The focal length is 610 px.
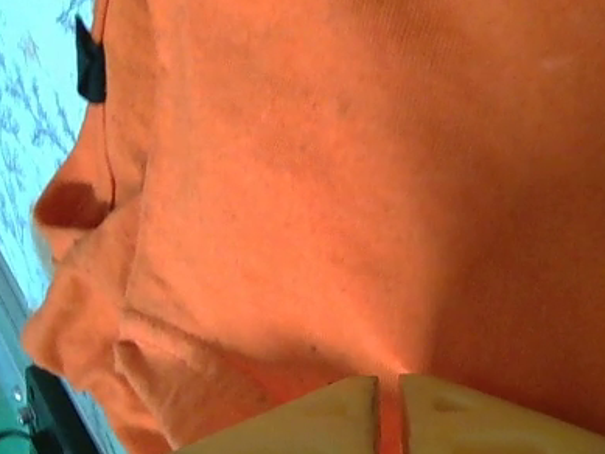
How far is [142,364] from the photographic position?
0.542 ft

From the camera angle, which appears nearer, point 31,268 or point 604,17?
point 604,17

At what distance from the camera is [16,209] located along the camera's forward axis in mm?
316

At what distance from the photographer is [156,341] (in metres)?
0.161

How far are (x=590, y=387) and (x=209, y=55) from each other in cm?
8.7

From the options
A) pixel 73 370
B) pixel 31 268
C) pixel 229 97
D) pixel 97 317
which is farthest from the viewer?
pixel 31 268

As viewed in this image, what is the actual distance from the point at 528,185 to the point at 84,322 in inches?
6.13

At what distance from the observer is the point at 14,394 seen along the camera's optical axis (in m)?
0.419

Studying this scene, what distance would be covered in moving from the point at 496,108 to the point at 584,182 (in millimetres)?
15

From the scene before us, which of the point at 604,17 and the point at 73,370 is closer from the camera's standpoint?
the point at 604,17

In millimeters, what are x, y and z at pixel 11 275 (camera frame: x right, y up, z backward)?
(-165, -27, -373)

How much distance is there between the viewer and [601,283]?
0.074 m

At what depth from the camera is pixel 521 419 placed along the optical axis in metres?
0.073

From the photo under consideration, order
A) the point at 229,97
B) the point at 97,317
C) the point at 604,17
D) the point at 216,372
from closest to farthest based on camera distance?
the point at 604,17 → the point at 229,97 → the point at 216,372 → the point at 97,317

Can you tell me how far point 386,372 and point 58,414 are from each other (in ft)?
0.883

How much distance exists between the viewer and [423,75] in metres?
0.084

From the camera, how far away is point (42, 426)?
345 millimetres

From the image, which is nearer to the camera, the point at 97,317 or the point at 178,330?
the point at 178,330

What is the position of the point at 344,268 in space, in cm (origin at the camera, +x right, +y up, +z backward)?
(0.7, -0.7, -10.5)

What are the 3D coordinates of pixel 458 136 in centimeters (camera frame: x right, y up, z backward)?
(2.2, 1.3, -8.3)

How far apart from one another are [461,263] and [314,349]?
40 millimetres

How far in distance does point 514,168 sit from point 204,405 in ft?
0.314

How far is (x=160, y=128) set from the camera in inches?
5.63
